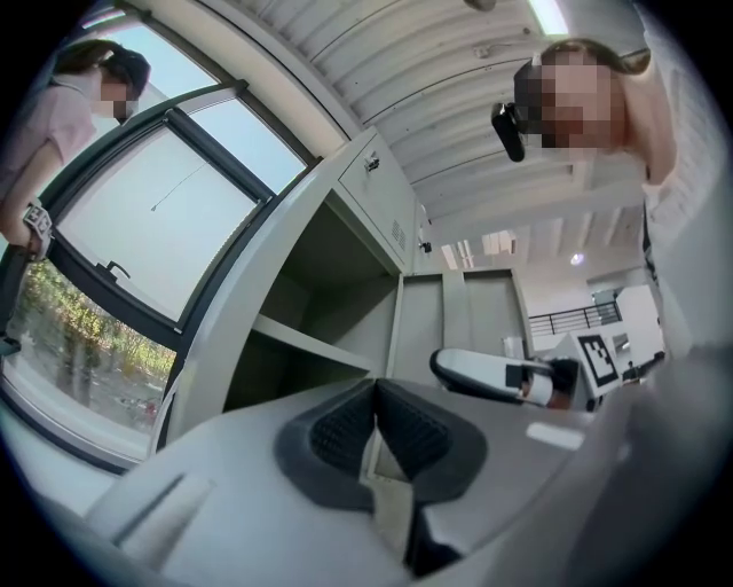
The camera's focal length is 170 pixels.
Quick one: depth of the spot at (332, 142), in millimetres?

About 1075mm.

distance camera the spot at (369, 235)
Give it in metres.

About 0.327m.

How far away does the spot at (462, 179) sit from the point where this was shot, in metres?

About 1.400m.

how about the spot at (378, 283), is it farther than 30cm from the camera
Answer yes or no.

Yes.

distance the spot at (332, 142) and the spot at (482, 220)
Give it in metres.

About 1.595m.

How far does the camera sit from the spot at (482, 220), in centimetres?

About 154.1cm.

